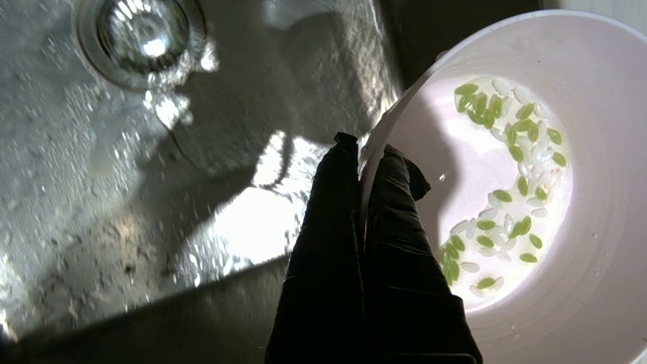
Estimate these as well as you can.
Input: Give me the range from the camera to pixel [372, 102]. Use meters.
Output: 0.426
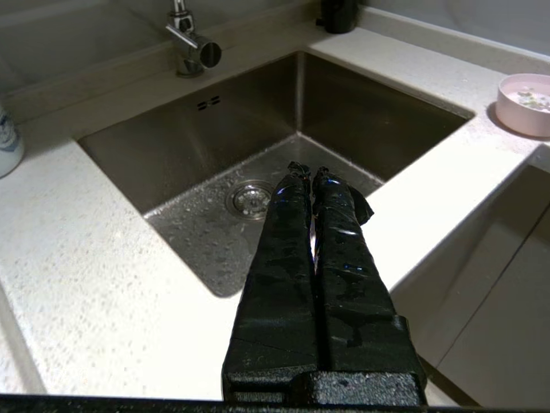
Input: Give me the range from the camera to pixel [487, 140]. Use meters.
Output: 0.526
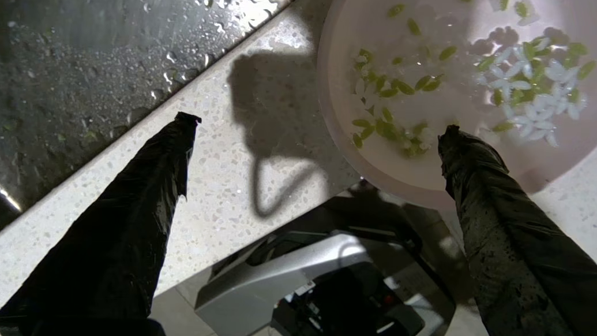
Input: Give me the range from the camera to pixel [297, 85]. Use meters.
Output: 0.194
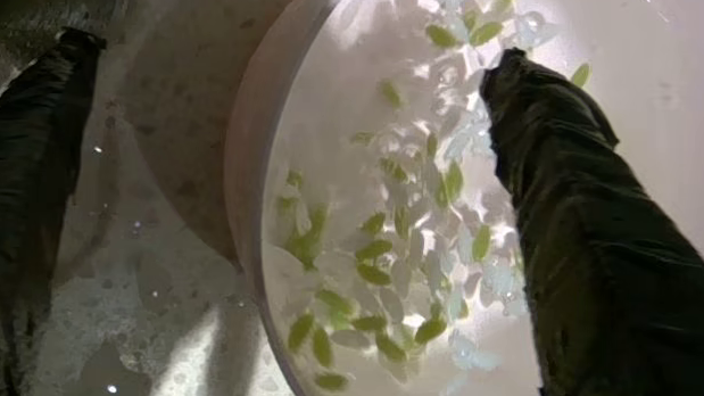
Input: Give me the range from the camera to pixel [204, 173]. Use meters.
Output: 0.186
